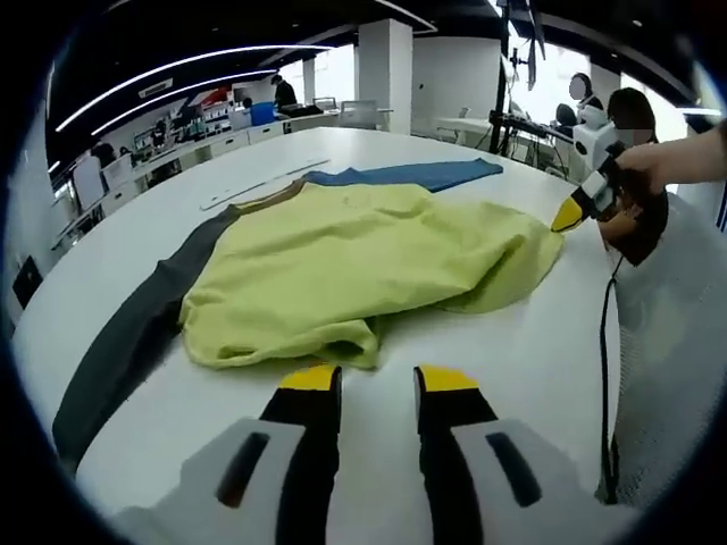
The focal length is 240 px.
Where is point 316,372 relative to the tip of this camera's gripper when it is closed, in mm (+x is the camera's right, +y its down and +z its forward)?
(-24, -1, -24)

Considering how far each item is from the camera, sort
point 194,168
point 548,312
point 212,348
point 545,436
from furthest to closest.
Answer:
1. point 194,168
2. point 548,312
3. point 212,348
4. point 545,436

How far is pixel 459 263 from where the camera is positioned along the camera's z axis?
170 millimetres

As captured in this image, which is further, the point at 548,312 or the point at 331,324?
the point at 548,312

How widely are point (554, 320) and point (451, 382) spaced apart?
134mm

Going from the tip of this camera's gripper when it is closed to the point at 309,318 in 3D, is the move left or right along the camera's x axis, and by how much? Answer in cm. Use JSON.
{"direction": "left", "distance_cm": 3.8}

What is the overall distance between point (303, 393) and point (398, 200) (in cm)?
26.0

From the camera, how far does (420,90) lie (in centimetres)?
400.1

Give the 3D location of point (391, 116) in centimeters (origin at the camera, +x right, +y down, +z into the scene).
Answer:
(30.0, -268.0, 369.7)

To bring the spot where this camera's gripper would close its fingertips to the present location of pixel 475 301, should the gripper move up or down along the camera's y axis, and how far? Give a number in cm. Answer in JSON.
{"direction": "up", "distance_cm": 2.3}

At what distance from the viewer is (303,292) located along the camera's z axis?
17.4cm

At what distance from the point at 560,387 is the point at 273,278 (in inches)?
9.43

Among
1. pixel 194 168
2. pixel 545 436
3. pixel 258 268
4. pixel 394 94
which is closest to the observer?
pixel 545 436

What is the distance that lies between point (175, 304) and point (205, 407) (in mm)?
93

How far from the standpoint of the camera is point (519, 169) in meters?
0.52

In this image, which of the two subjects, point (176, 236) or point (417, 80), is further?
point (417, 80)

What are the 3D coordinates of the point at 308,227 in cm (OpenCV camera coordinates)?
(-6.8, -3.9, 23.8)

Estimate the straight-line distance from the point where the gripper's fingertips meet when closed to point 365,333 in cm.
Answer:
1.7

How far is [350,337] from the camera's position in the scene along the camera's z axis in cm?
13.5

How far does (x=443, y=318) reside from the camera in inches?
6.54

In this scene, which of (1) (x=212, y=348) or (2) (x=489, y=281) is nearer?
(1) (x=212, y=348)

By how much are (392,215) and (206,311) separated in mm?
218

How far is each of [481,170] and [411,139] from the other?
1.194ft

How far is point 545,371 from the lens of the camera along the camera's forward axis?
0.402 feet

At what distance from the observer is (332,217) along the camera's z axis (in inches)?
10.24

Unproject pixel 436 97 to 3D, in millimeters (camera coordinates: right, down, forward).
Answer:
(1279, -3469, 3916)

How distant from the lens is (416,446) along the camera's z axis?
98 mm
